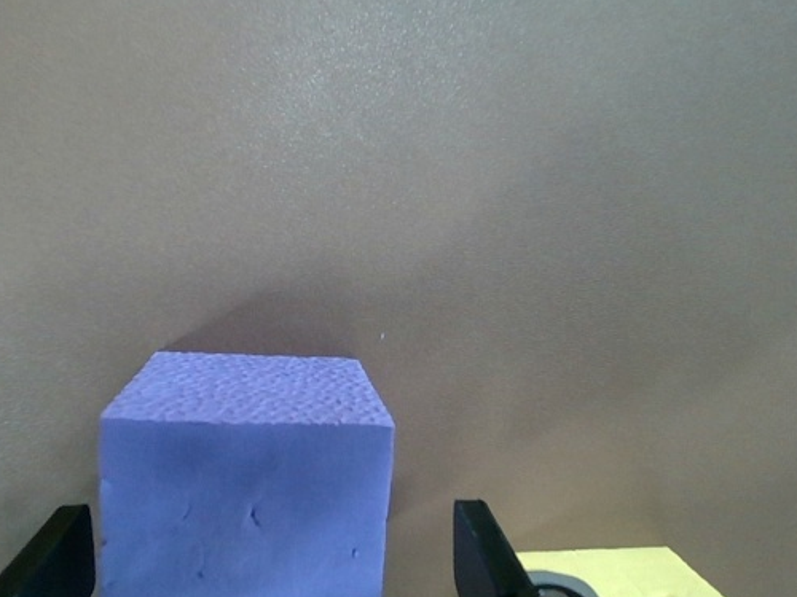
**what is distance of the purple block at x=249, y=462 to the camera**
12.7 centimetres

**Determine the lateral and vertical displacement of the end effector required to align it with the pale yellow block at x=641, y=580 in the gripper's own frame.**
10.8 centimetres to the right / 2.9 centimetres down

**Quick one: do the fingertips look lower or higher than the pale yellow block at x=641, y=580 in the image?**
higher

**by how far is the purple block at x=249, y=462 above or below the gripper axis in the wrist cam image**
2.8 centimetres up

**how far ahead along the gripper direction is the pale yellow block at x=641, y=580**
1.3 centimetres

